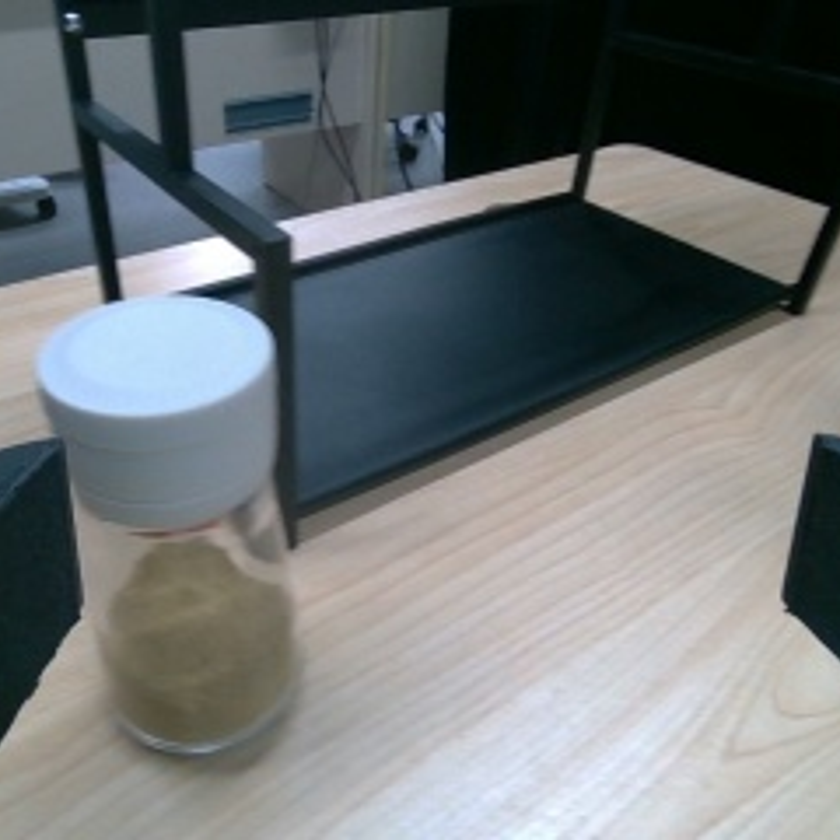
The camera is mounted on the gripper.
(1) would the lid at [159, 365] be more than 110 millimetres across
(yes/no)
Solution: No.
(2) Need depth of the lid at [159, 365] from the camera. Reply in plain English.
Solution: The lid at [159, 365] has a depth from the camera of 185 millimetres.
